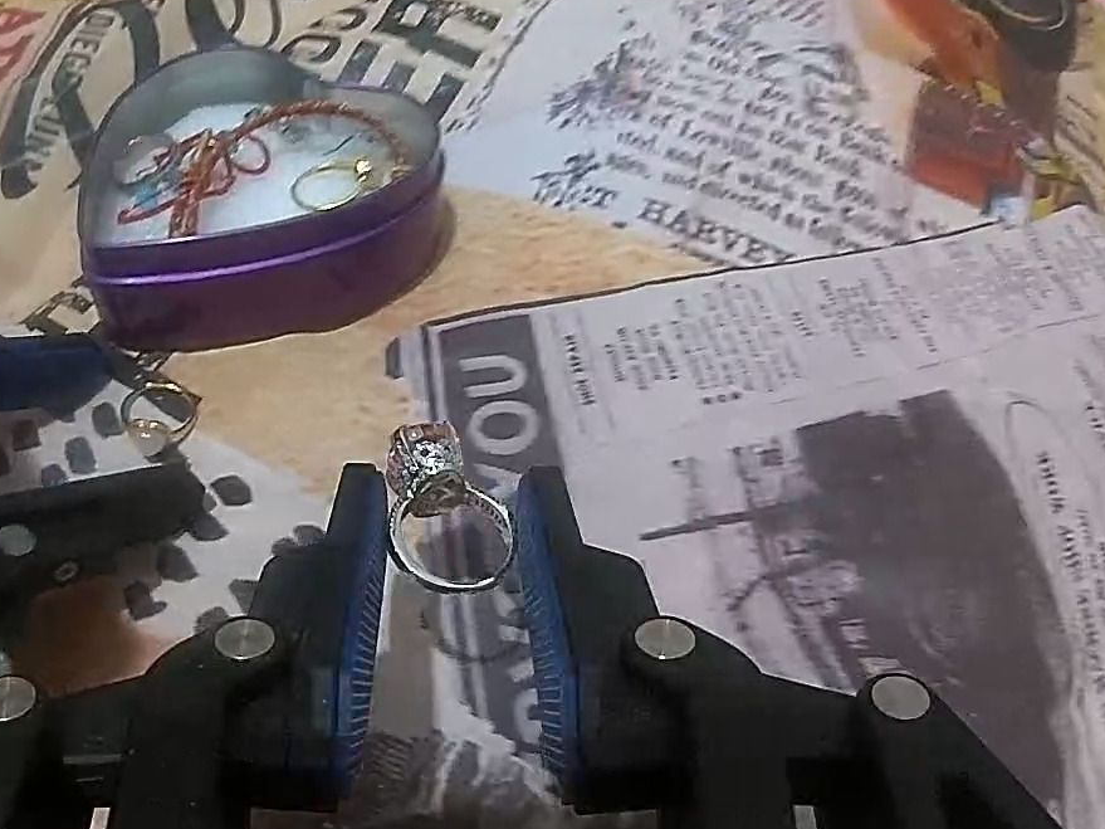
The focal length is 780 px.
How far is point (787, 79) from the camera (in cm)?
25.5
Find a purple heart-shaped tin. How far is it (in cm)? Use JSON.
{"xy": [307, 272], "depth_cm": 18.6}
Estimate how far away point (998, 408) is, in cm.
17.1
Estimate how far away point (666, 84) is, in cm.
25.6
